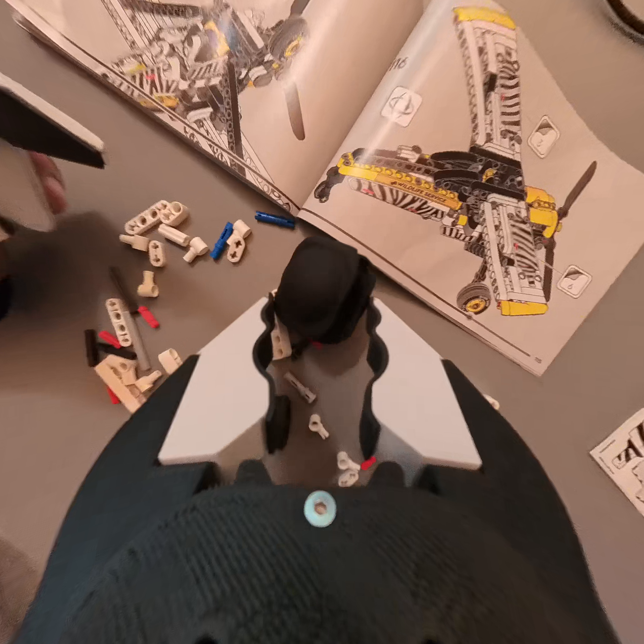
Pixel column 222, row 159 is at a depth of 5.7 inches.
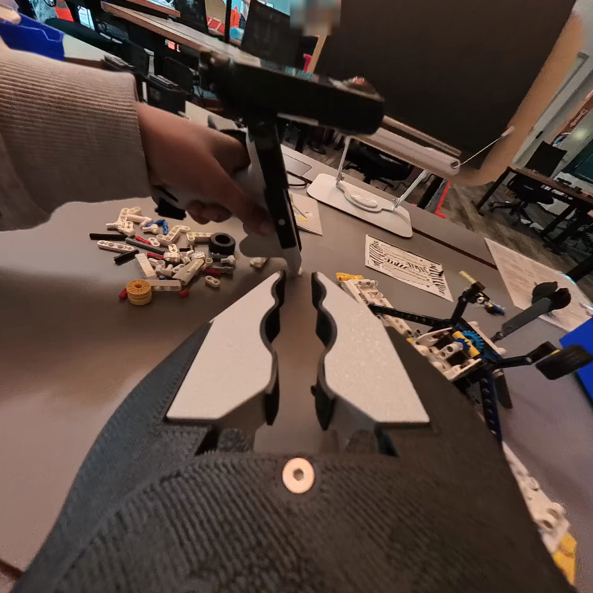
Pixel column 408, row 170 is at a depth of 78.5 inches.
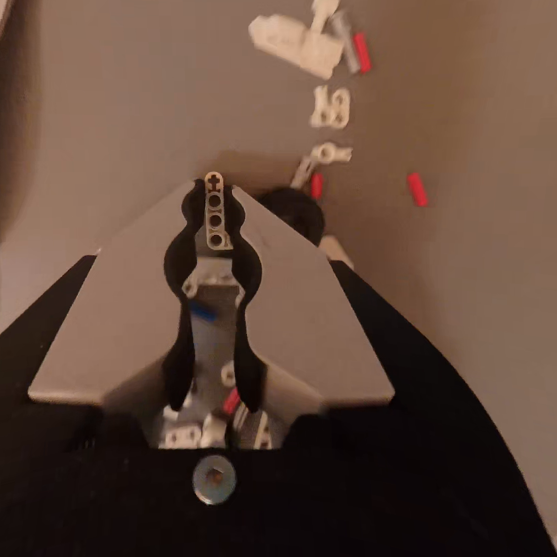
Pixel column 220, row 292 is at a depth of 6.3 inches.
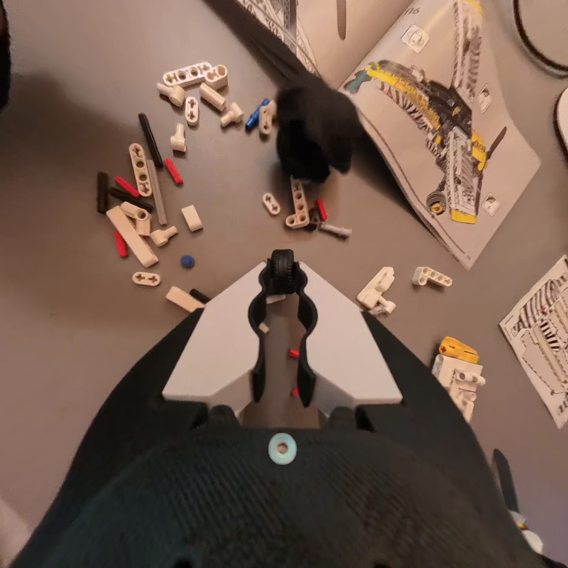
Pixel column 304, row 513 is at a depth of 1.6 inches.
